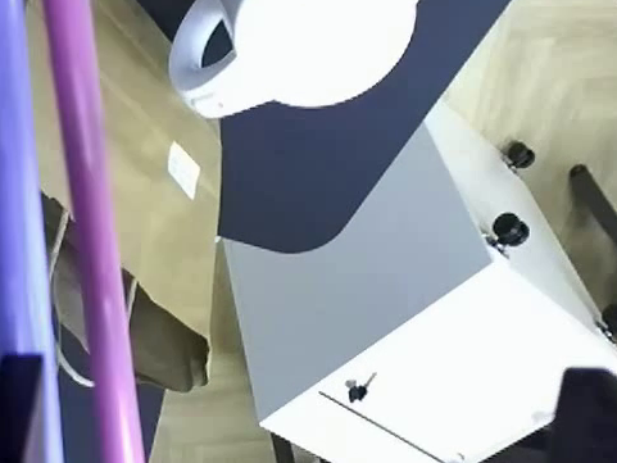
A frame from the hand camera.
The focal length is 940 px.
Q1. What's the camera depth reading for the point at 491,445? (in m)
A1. 1.72 m or so.

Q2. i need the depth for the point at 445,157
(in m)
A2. Roughly 1.58 m.

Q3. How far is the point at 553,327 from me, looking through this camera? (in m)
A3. Maybe 1.54 m.

